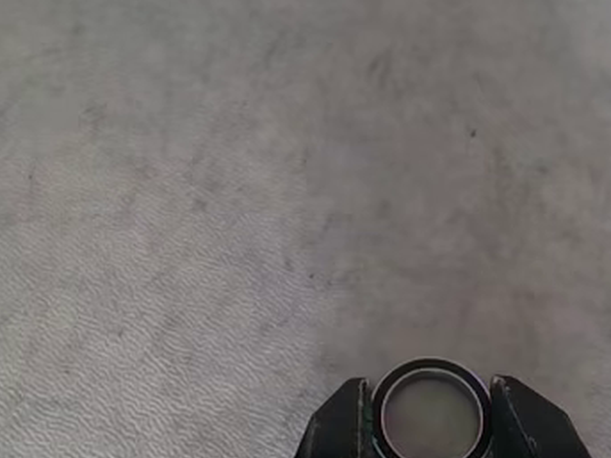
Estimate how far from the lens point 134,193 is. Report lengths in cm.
13.6 cm

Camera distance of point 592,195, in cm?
13.1 cm

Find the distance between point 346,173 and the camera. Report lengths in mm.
136 mm

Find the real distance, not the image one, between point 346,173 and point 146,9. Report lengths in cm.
5.8 cm

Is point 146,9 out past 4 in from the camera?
yep

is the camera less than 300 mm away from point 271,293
yep

